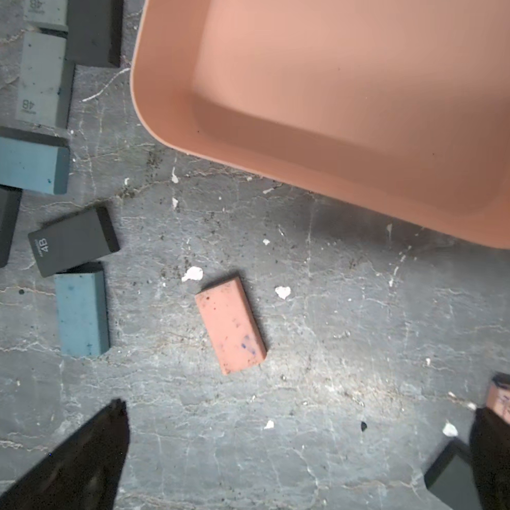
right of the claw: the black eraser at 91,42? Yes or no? No
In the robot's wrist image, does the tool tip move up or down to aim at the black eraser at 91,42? Up
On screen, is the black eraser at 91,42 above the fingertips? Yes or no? Yes
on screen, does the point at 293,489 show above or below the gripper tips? Below
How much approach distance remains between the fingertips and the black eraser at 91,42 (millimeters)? 139 mm
